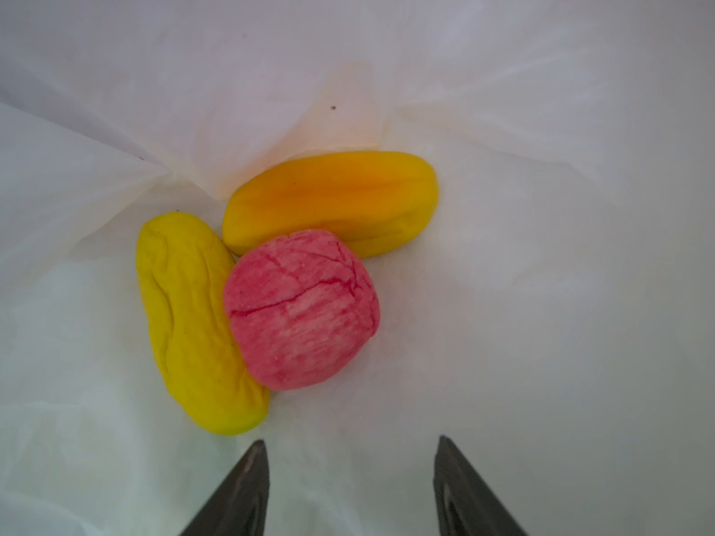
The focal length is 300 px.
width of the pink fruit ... 6.6 cm
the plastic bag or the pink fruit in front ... The pink fruit
